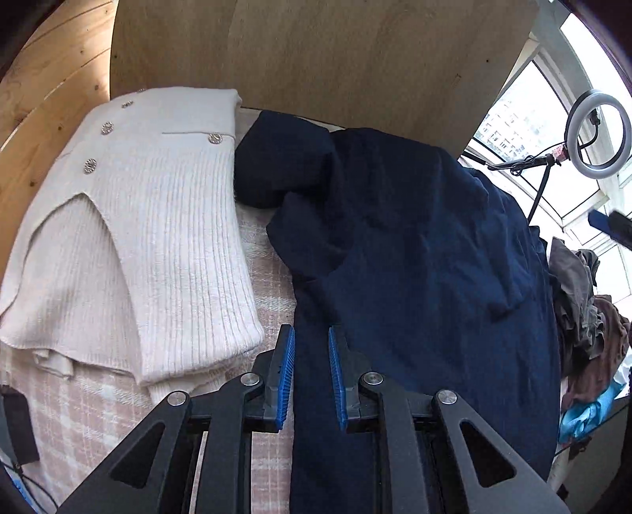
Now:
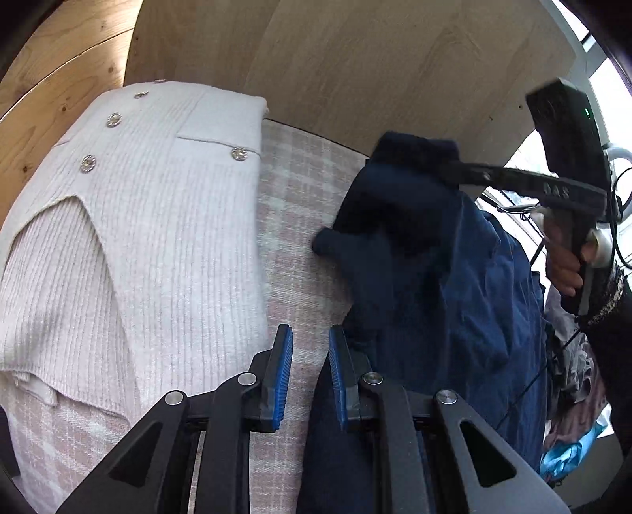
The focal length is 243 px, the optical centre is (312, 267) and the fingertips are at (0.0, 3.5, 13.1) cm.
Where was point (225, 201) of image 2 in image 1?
[206, 179]
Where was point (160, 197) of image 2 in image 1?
[152, 182]
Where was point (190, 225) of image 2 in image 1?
[179, 202]
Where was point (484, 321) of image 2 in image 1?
[476, 271]
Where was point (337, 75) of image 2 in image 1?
[301, 57]
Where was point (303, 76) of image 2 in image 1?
[270, 62]
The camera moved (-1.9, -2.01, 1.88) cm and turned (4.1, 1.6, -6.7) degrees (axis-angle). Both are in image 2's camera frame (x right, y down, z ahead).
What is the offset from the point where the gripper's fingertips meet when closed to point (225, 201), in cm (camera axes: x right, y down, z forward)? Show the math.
In image 1: (206, 179)
Lens distortion: too large to triangulate
Estimated depth ≈ 13.0 cm
Right of the camera ≈ -5.0 cm
Down from the camera ≈ -3.8 cm
Offset = (right, down, depth) − fingertips = (-5.0, -3.8, 13.0) − (0.0, 3.5, 13.1) = (-5.0, -7.3, -0.1) cm
Would closing now pinch that exact spot? no
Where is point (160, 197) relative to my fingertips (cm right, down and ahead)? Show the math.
In image 1: (152, 182)
Lens distortion: too large to triangulate
Estimated depth ≈ 11.1 cm
Right of the camera ≈ -8.3 cm
Down from the camera ≈ -3.8 cm
Offset = (right, down, depth) − fingertips = (-8.3, -3.8, 11.1) − (0.0, 3.5, 13.1) = (-8.3, -7.3, -2.0) cm
Would closing now pinch that exact spot? no
